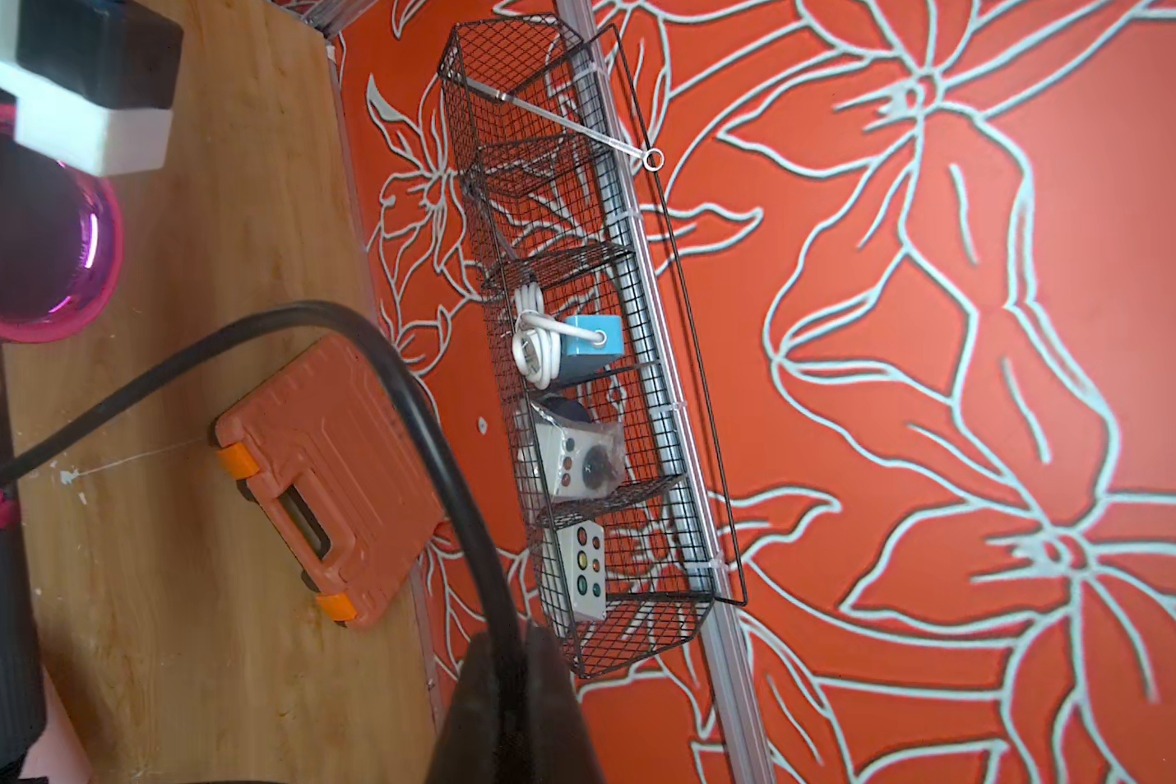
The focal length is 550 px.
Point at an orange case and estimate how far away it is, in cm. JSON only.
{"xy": [312, 433], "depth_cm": 59.7}
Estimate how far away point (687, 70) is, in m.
0.596
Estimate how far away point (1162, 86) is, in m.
0.408
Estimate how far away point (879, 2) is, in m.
0.501
